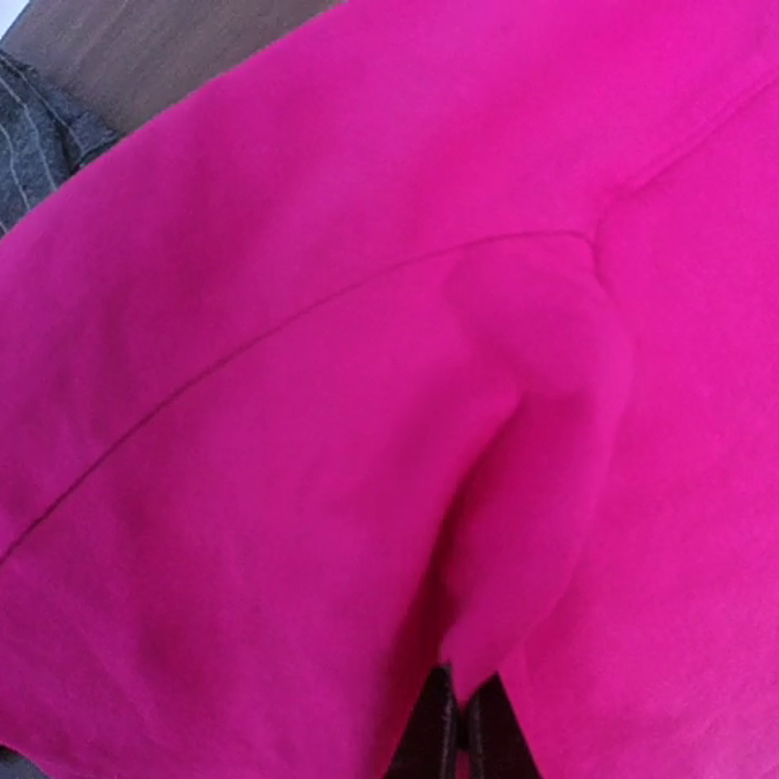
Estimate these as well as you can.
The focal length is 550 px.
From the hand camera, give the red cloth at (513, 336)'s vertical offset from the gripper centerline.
2.1 in up
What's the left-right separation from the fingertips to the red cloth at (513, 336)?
0.4 in to the right
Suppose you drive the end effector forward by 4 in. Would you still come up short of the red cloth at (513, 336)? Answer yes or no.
no
